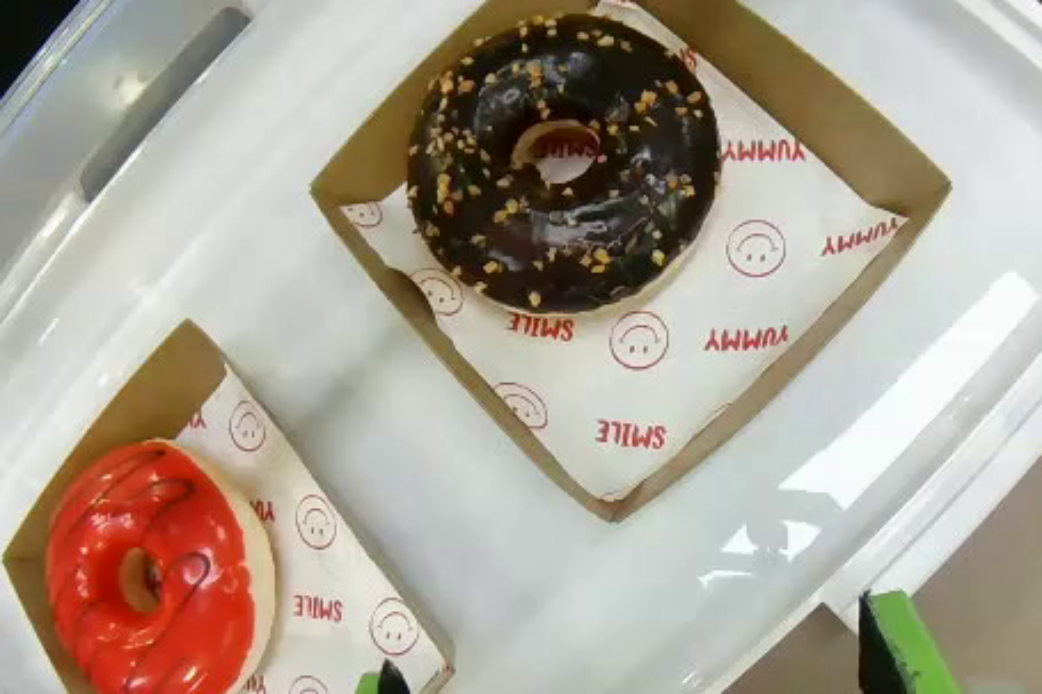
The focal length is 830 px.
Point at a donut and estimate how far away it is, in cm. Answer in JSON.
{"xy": [546, 248], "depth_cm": 22.3}
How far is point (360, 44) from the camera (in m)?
0.285
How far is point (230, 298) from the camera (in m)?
0.282
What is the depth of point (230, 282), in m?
0.284
